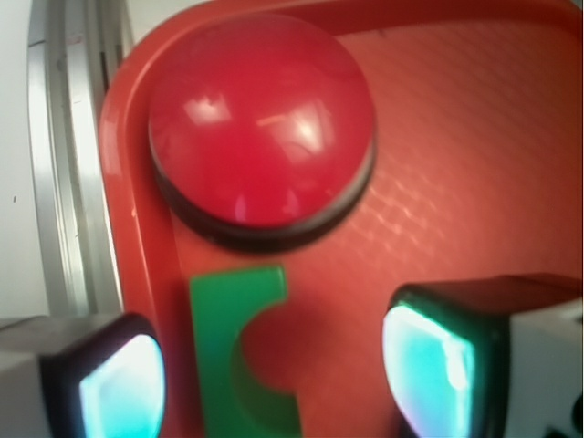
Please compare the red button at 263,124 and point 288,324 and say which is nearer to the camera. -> the red button at 263,124
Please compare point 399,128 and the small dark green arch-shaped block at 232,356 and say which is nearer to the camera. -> the small dark green arch-shaped block at 232,356
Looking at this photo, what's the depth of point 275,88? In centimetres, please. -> approx. 8.9 cm
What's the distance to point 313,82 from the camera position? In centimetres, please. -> approx. 9.1 cm
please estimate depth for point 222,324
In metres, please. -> approx. 0.088 m
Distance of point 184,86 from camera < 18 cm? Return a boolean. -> true
